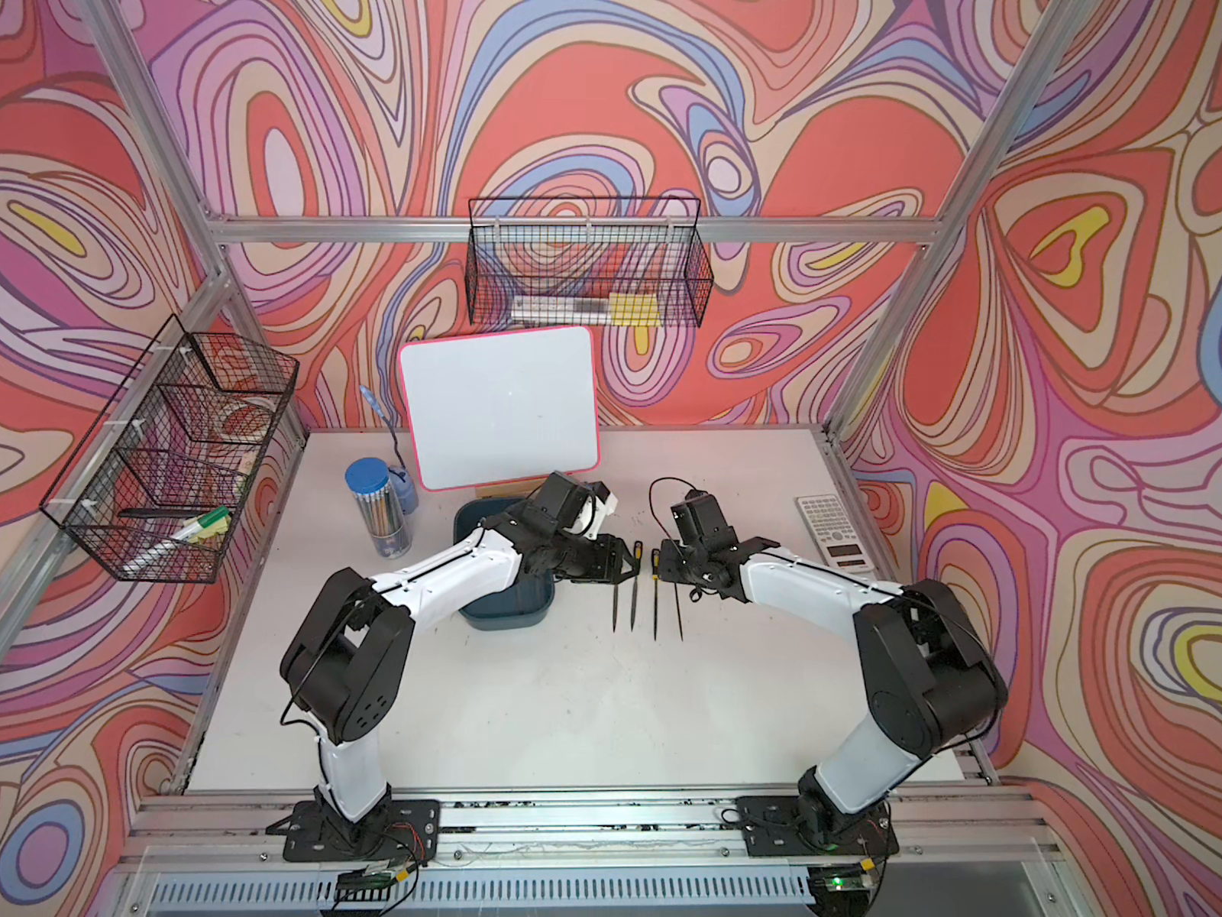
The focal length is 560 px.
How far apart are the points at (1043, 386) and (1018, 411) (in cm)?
4.9
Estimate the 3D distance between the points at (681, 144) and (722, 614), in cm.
74.8
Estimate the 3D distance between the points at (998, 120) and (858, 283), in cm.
27.8
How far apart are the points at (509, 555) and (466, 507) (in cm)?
41.0
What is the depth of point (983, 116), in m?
0.800
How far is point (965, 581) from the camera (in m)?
0.882
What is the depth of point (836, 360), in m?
1.131
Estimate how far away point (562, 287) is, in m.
1.017
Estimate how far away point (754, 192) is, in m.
0.894
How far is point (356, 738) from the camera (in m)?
0.497
